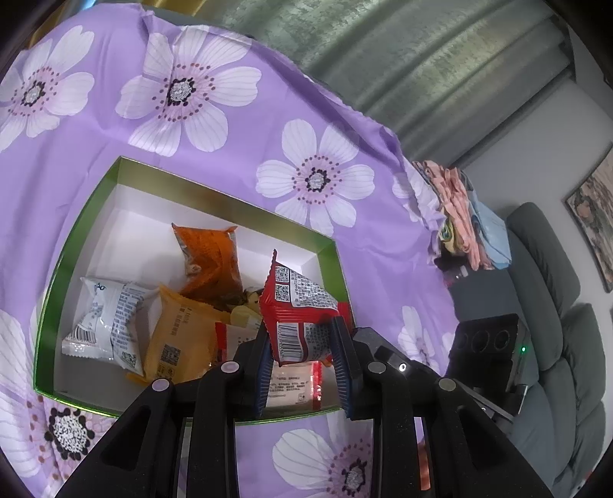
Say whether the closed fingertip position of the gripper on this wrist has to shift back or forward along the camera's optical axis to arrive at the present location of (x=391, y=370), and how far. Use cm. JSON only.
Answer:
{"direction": "back", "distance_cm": 5.4}

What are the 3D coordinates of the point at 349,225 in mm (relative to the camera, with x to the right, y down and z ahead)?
(95, -76, 486)

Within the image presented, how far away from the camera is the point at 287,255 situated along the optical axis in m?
0.316

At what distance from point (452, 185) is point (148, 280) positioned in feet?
2.661

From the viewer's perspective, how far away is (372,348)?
13.9 centimetres

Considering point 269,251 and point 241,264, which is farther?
point 269,251

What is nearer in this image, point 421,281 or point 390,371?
point 390,371

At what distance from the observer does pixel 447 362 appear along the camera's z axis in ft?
1.807

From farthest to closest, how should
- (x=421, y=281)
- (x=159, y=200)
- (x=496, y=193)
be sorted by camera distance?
(x=496, y=193)
(x=421, y=281)
(x=159, y=200)

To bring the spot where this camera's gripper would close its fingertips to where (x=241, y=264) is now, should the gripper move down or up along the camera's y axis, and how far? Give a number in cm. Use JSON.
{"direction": "up", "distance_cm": 3.1}

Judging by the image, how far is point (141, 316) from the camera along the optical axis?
144 millimetres

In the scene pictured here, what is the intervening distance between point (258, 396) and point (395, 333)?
393 mm

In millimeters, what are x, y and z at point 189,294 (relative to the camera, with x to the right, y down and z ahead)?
(-100, 28, 186)

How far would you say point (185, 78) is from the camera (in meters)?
0.237

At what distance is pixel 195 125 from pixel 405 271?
1.940ft

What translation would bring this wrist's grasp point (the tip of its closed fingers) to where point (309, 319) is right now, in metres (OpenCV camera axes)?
(0.003, -0.004, -0.007)

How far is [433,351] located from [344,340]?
564mm

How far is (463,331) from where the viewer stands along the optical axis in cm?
19.0

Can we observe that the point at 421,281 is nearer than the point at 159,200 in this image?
No

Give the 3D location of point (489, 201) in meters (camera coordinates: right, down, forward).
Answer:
(1.058, -0.347, 1.009)

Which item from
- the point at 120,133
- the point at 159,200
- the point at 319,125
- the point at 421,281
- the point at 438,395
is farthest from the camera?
the point at 421,281

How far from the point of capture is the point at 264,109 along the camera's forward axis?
32.6 centimetres

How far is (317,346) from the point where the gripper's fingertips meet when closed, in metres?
0.016

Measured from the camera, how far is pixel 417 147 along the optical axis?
3.313 ft

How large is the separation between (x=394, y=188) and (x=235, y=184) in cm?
35.5

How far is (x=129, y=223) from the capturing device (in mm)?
200

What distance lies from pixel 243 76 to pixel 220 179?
179 mm
